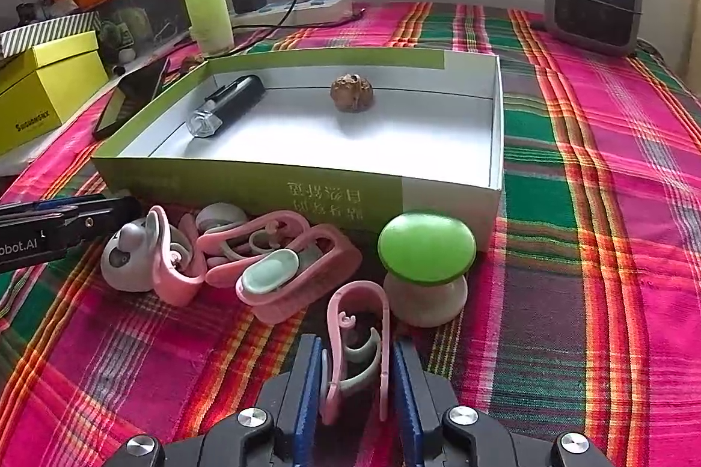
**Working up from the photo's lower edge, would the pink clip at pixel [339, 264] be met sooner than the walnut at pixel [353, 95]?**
yes

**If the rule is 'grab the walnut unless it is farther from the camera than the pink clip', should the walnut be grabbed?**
no

